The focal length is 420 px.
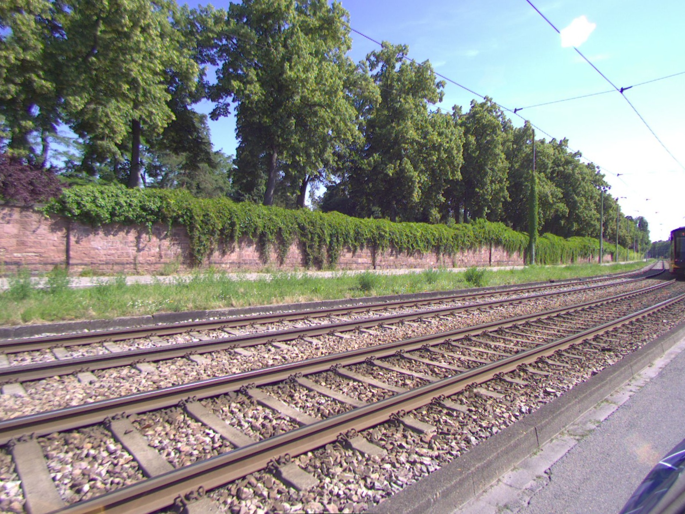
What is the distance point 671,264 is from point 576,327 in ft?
80.6

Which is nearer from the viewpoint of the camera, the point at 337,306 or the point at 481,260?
the point at 337,306

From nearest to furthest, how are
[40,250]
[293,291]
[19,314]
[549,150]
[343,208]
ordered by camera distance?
[19,314]
[293,291]
[40,250]
[549,150]
[343,208]

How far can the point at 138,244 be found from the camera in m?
14.7

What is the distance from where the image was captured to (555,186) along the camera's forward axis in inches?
1805

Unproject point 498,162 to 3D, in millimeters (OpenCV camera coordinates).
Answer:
(14667, -8515, 40373)

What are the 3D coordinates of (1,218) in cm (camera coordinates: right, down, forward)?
(-973, -105, 1186)

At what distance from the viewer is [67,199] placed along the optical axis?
41.5 feet

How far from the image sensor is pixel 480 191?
38660 millimetres

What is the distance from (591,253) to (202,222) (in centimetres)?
5665

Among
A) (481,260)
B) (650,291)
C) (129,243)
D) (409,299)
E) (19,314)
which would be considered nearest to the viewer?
(19,314)

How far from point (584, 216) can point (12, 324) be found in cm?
6159

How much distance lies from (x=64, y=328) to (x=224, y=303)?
9.59ft

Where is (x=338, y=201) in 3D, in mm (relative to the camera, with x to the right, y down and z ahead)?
(-690, -8431, 67757)

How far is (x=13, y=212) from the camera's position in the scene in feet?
39.5

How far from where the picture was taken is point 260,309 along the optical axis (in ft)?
29.8

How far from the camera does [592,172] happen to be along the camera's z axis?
66.0 meters

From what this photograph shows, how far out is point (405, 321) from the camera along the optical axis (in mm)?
8596

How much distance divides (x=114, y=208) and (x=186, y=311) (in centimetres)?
782

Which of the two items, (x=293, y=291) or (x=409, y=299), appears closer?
(x=293, y=291)

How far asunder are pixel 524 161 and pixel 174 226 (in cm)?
4219

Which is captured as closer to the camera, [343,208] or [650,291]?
[650,291]

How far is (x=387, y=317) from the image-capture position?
8.60 m
